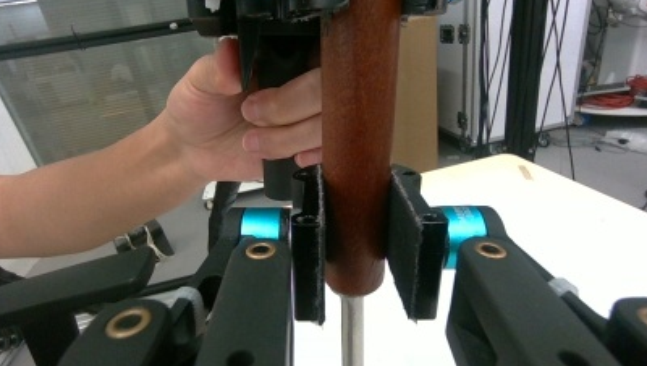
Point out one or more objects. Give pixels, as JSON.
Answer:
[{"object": "metal shaft", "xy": [350, 334]}]

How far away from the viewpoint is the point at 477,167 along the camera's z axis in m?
0.677

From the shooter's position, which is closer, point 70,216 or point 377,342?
point 70,216

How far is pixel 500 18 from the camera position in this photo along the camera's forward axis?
1456 millimetres

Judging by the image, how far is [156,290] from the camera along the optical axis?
4.794 feet

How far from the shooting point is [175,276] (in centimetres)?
158.1

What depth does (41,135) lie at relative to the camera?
2028 mm

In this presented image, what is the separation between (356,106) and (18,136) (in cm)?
263.6

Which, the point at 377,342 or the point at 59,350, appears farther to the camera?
the point at 59,350

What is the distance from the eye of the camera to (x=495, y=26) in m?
1.483

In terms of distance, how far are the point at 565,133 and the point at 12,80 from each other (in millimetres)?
3420

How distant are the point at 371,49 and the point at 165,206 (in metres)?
0.233

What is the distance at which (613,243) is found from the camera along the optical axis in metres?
0.432

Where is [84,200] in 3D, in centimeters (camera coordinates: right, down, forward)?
(-18.3, 1.3, 26.5)

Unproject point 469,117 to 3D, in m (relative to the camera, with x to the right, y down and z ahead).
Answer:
(0.865, -0.388, 2.087)

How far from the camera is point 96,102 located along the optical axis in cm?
203.4

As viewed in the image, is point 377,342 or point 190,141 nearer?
point 190,141

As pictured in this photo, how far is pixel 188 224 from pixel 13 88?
1.217m
